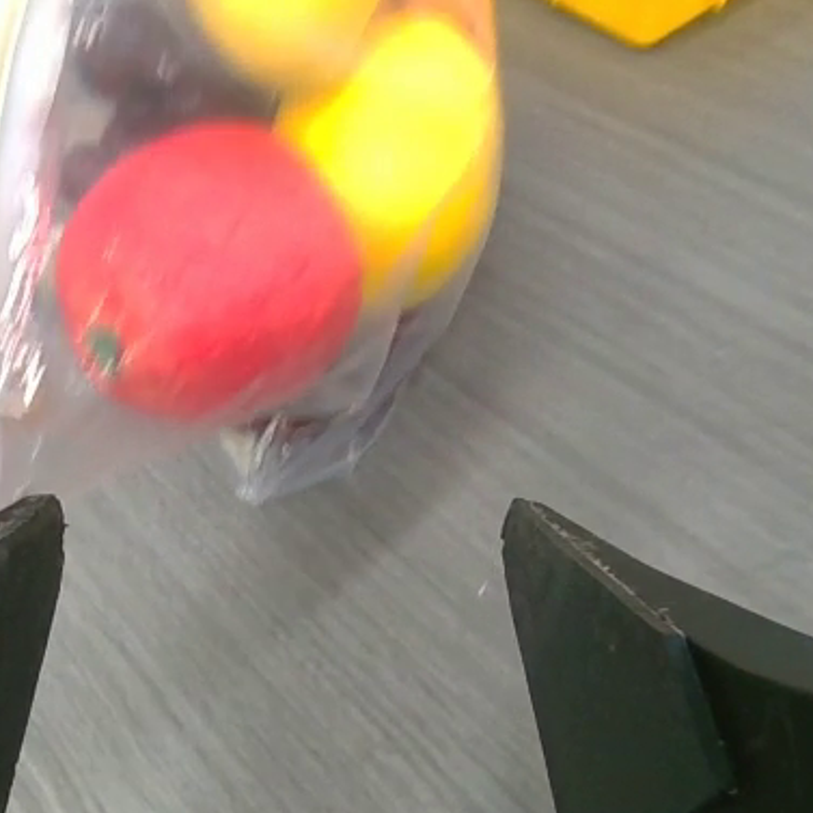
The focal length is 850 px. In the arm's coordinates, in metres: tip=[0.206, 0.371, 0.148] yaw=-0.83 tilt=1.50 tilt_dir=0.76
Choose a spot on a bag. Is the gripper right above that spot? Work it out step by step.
Bag: pixel (233, 152)
Where the gripper would land: (366, 737)
Gap right in the image ≈ -0.007 m
Gap up in the image ≈ 0.084 m
Image right, in the arm's axes = (cos(yaw), sin(yaw)) = (cos(-0.83), sin(-0.83)) = (0.675, -0.738)
Image up, in the arm's axes = (-sin(yaw), cos(yaw)) = (0.738, 0.675)
Move = gap right × image right + gap up × image up = -0.007 × (0.675, -0.738) + 0.084 × (0.738, 0.675) = (0.057, 0.062) m
New position = tip + move = (0.206, 0.371) + (0.057, 0.062) = (0.263, 0.433) m
Distance to move = √(0.057² + 0.062²) = 0.084 m
Lined up (within 0.02 m)? 0.084 ≥ 0.02, so no
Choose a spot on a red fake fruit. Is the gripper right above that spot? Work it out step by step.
Red fake fruit: pixel (210, 259)
Where the gripper would land: (366, 737)
Gap right in the image ≈ -0.012 m
Gap up in the image ≈ 0.056 m
Image right, in the arm's axes = (cos(yaw), sin(yaw)) = (cos(-0.83), sin(-0.83)) = (0.675, -0.738)
Image up, in the arm's axes = (-sin(yaw), cos(yaw)) = (0.738, 0.675)
Move = gap right × image right + gap up × image up = -0.012 × (0.675, -0.738) + 0.056 × (0.738, 0.675) = (0.033, 0.047) m
New position = tip + move = (0.206, 0.371) + (0.033, 0.047) = (0.239, 0.418) m
Distance to move = √(0.033² + 0.047²) = 0.057 m
Lined up (within 0.02 m)? 0.057 ≥ 0.02, so no
